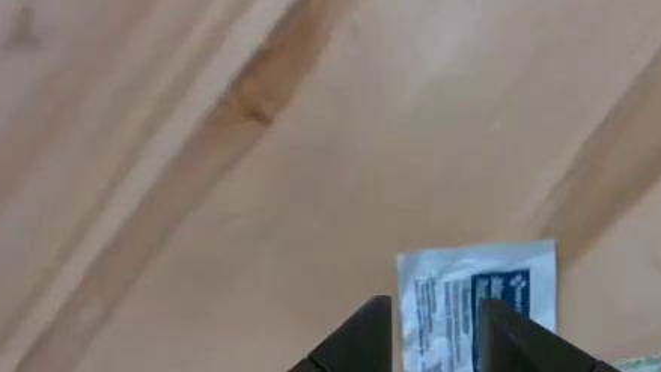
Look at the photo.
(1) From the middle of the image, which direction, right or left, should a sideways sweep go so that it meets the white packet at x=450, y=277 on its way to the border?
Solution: Right
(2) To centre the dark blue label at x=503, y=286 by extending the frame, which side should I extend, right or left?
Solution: Right
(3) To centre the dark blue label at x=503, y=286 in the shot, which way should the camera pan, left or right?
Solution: Right
